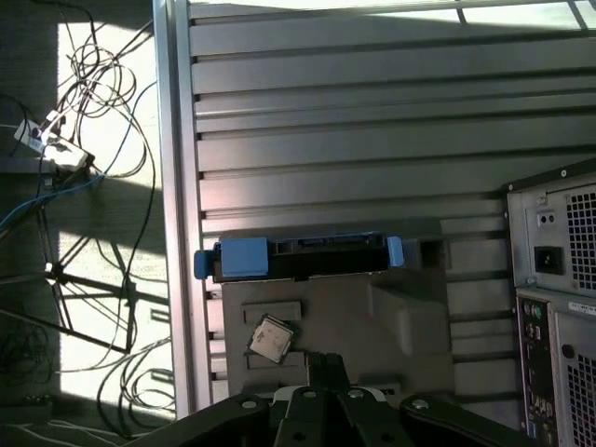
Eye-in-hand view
The square processor chip at pixel (271, 338) lies at roughly 13.5 in from the camera.
The floor at pixel (101, 207) and the disk at pixel (317, 254) differ in depth, and the closer of them is the disk.
The camera sees the spot at (8, 241) at a depth of 46.5 in.
The depth at the spot at (126, 224) is 47.4 in.
Depth-wise, of the spot at (52, 159) and the spot at (531, 50), the nearer is the spot at (531, 50).
In this image, the depth of the spot at (99, 394) is roughly 46.8 in.
The spot at (121, 292) is at a depth of 47.1 in.
